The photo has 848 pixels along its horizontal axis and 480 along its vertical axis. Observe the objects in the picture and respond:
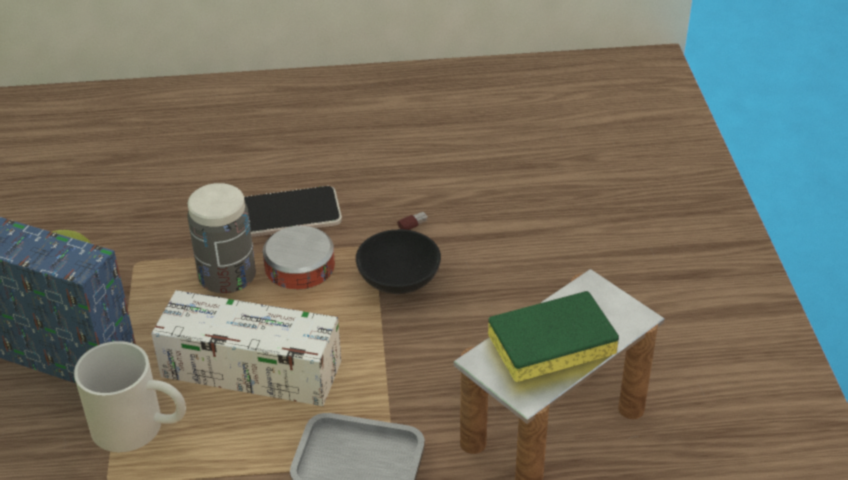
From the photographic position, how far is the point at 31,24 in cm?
177.3

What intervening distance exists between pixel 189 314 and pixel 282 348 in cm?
11.8

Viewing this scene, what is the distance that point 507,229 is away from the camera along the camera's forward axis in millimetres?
1584

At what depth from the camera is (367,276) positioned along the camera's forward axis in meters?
1.47

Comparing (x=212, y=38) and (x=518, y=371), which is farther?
(x=212, y=38)

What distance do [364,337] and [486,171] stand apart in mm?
343

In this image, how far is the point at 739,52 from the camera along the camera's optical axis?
10.187 feet

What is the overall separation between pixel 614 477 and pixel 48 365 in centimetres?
62.7

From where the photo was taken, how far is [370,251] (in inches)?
59.95

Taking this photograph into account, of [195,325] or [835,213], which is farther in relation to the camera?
[835,213]

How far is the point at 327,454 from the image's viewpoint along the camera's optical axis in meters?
1.31

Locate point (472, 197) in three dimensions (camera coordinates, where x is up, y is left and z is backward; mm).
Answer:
(55, -63, -1632)

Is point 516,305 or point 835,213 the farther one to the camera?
point 835,213

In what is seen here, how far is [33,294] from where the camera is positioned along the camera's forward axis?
1314 mm

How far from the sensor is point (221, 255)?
1.45m

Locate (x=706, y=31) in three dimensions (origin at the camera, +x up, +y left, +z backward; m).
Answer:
(0.527, -0.713, -3.179)

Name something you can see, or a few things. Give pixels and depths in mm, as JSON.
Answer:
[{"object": "plug", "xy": [412, 221], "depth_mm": 1579}, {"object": "phone", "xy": [293, 210], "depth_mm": 1603}]

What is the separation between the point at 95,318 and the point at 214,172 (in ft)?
1.35
